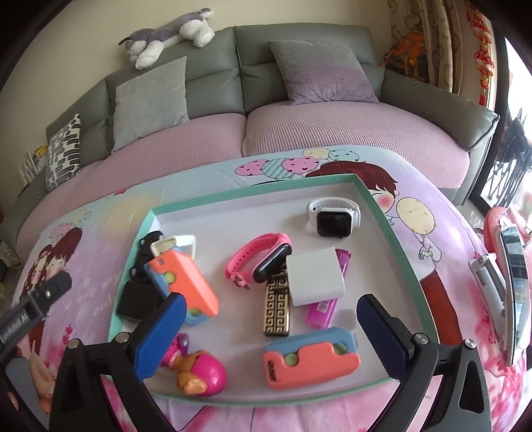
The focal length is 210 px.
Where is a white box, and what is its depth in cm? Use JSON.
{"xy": [315, 273], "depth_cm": 15.3}
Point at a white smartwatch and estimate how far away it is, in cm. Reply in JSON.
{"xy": [335, 216], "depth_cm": 20.1}
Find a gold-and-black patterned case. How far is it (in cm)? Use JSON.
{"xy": [276, 303], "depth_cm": 16.4}
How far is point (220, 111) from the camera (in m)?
0.80
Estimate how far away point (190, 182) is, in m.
0.35
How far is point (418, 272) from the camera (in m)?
0.17
